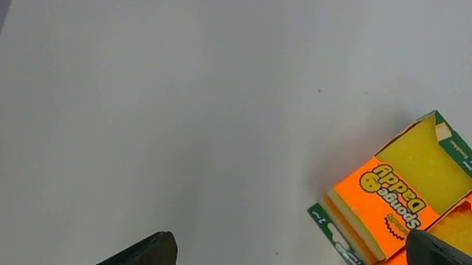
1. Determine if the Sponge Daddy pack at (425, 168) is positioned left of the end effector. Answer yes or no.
No
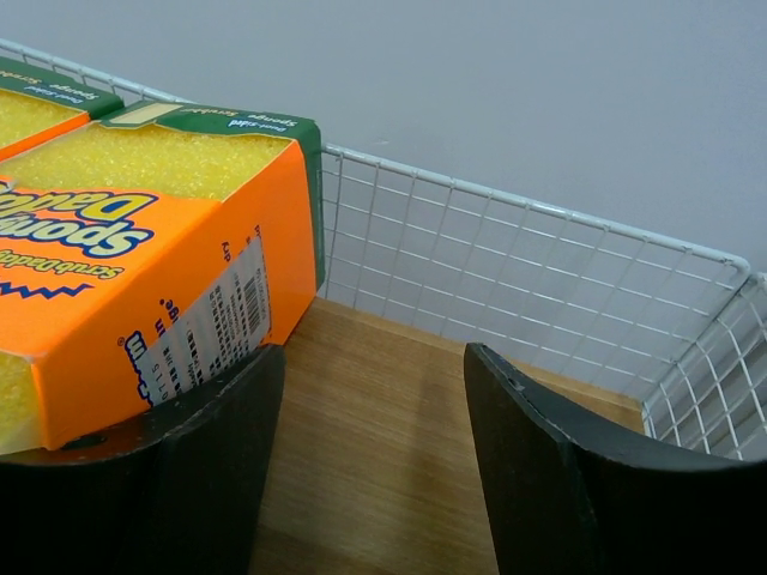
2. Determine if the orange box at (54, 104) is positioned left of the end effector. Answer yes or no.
Yes
